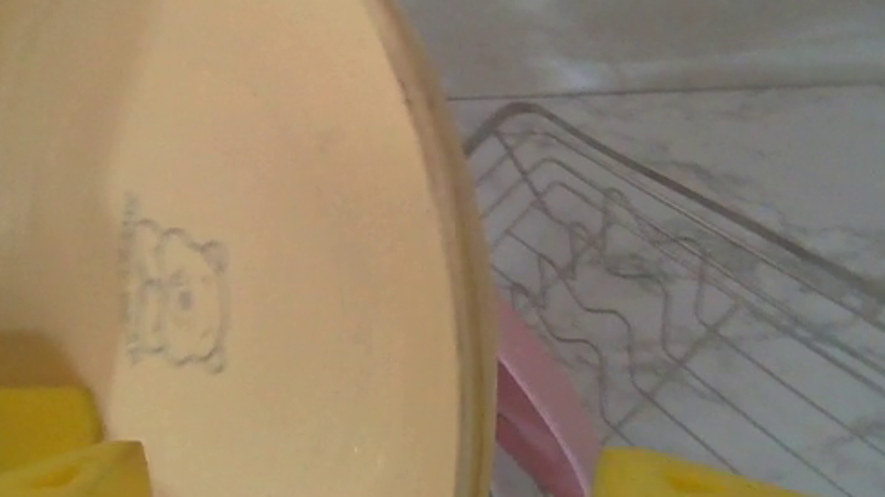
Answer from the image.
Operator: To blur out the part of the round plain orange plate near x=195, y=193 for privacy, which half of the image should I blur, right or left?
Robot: left
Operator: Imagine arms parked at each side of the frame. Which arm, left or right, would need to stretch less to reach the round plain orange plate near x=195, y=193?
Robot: left
